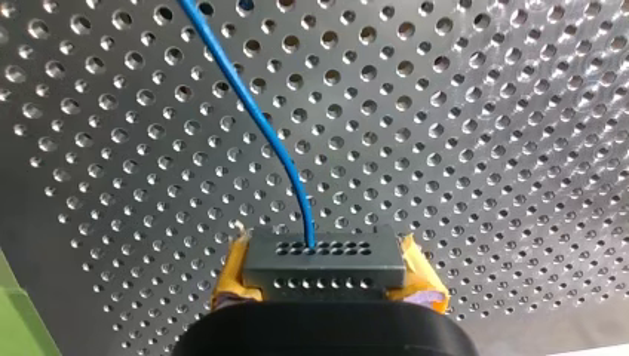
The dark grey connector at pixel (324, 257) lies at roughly 12.3cm from the camera.
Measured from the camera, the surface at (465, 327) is 36.8cm away.
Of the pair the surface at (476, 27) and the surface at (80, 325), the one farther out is the surface at (80, 325).
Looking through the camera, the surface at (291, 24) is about 22.6cm away.
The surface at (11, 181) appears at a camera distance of 25.9cm.
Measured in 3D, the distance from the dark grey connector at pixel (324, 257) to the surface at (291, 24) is 14.6cm.
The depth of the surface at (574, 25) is 24.2cm.
